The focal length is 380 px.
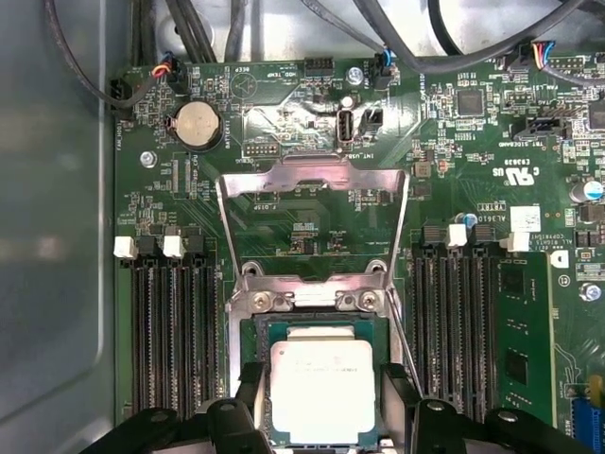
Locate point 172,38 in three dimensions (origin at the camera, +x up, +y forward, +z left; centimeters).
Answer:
(9.7, 18.7, 6.4)

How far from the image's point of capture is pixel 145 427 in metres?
0.098

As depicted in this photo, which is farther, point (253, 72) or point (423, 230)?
point (253, 72)

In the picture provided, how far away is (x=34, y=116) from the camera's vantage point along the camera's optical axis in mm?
125

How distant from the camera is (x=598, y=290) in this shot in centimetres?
16.1

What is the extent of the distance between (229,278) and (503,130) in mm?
139

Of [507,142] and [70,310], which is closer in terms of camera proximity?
[70,310]

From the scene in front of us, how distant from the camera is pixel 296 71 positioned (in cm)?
17.0

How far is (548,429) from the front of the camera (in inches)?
3.80

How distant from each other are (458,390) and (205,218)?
0.438 ft

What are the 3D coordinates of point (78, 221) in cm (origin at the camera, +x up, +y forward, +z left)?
(0.4, 14.9, 8.8)

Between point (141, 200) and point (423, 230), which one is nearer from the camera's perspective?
point (423, 230)

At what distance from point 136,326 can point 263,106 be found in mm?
114

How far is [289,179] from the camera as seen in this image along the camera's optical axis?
0.552ft

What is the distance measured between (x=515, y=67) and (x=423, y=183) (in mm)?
66

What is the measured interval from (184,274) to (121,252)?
0.028 meters

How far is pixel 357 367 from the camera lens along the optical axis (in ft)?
0.516

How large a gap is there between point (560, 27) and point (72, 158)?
227mm

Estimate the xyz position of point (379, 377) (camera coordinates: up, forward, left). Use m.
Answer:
(-0.063, 0.160, -0.034)

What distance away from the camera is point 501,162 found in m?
0.166

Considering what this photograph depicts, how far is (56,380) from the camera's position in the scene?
13.3 cm
